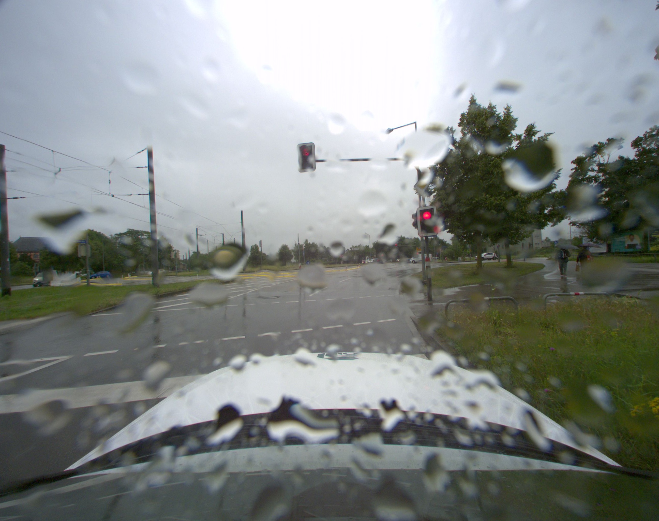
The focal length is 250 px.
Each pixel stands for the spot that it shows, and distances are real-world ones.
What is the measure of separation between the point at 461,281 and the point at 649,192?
37471 mm

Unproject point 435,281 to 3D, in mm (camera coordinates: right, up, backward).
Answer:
(5668, -1234, -13734)

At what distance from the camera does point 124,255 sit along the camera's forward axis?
70.8 m

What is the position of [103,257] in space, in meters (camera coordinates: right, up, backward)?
(-61.93, 0.37, -66.19)

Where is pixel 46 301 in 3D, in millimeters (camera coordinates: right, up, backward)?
(-13838, -2015, -11858)

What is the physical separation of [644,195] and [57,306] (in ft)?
176

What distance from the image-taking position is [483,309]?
16.7ft

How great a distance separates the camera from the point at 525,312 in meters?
5.00

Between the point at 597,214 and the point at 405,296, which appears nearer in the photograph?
the point at 405,296

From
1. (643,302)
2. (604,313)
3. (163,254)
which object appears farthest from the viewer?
(163,254)

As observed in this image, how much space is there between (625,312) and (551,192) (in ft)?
71.1

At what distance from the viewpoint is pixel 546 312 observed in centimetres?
487

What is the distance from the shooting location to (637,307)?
4444mm

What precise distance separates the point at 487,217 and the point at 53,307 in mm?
24120

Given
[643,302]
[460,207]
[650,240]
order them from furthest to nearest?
[650,240] → [460,207] → [643,302]

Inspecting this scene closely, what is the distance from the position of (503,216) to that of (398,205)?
384 inches

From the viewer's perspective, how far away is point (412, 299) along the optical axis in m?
8.96

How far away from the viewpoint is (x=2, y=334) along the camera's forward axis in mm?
5579

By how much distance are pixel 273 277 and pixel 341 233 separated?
25.4 meters

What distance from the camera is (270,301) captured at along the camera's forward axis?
30.1 feet

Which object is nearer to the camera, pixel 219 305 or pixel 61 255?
pixel 219 305

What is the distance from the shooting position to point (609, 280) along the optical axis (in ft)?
33.9

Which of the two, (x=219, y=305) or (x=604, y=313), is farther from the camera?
(x=219, y=305)
